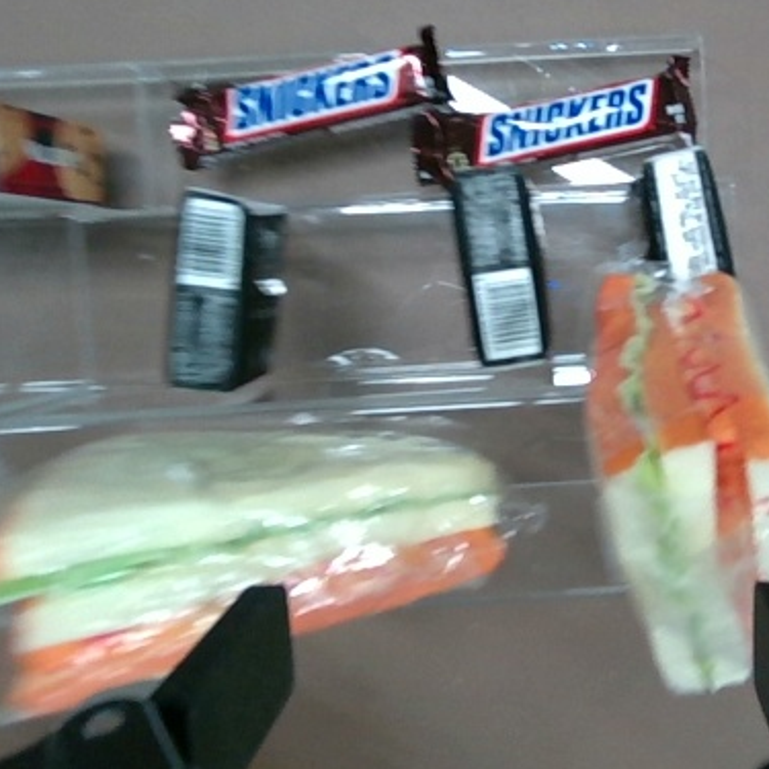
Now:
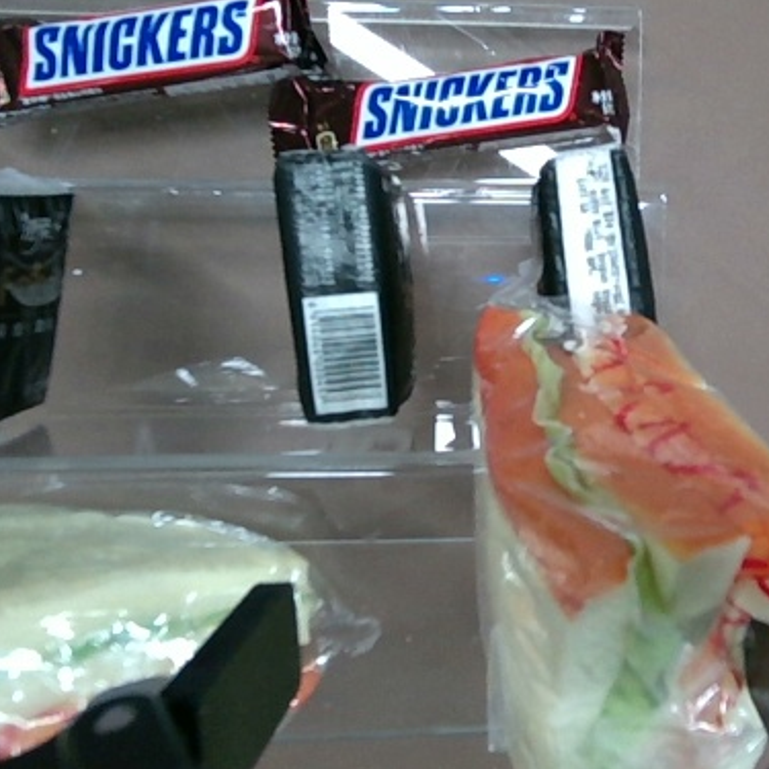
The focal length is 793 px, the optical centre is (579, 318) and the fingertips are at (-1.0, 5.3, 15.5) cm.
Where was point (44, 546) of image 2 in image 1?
[319, 451]
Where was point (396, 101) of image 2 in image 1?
[512, 125]
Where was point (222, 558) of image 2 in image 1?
[438, 459]
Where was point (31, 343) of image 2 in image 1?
[265, 325]
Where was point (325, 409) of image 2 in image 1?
[496, 355]
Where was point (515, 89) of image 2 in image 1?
[605, 108]
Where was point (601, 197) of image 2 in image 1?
[690, 187]
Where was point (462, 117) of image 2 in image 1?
[564, 134]
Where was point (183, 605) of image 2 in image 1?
[421, 488]
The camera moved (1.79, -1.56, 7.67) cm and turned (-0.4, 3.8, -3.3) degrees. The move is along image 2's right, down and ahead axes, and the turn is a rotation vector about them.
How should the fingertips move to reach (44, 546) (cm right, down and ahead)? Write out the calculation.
Same point in image 1: (319, 451)
Lens distortion: small
Without the rotation = (319, 451) rotated by (0.4, -3.8, 3.3) degrees = (252, 431)
Parallax in x = 252 - 44 = 208 px
Pixels from centre = 252 - 579 = -327 px
Depth = (focal length * move right - pixels from centre * move ahead) / parallax = (793 * 1.79 - (-327) * 7.67) / 208 = (1419.47 - (-2508.09)) / 208 = 3927.56 / 208 = 18.9 cm
Right of the camera ~ -12.9 cm
Down from the camera ~ 5.5 cm
From the fingertips = (right, down, depth) - fingertips = (-12.9, 5.5, 18.9) - (-1.0, 5.3, 15.5) = (-11.9, 0.2, 3.4) cm
Between the fingers? no
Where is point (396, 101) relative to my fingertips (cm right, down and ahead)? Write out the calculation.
Same point in image 1: (512, 125)
Lens distortion: small
Without the rotation = (512, 125) rotated by (0.4, -3.8, 3.3) degrees = (470, 113)
Parallax in x = 470 - 396 = 74 px
Pixels from centre = 470 - 579 = -109 px
Depth = (focal length * move right - pixels from centre * move ahead) / parallax = (793 * 1.79 - (-109) * 7.67) / 74 = (1419.47 - (-836.03)) / 74 = 2255.5 / 74 = 30.5 cm
Right of the camera = (x - centre x) * depth / focal length = (396 - 579) * 30.5 / 793 = -7.0 cm
Down from the camera = (y - centre y) * depth / focal length = (101 - 318) * 30.5 / 793 = -8.3 cm
From the fingertips = (right, down, depth) - fingertips = (-7.0, -8.3, 30.5) - (-1.0, 5.3, 15.5) = (-6.0, -13.6, 15.0) cm
Between the fingers? no
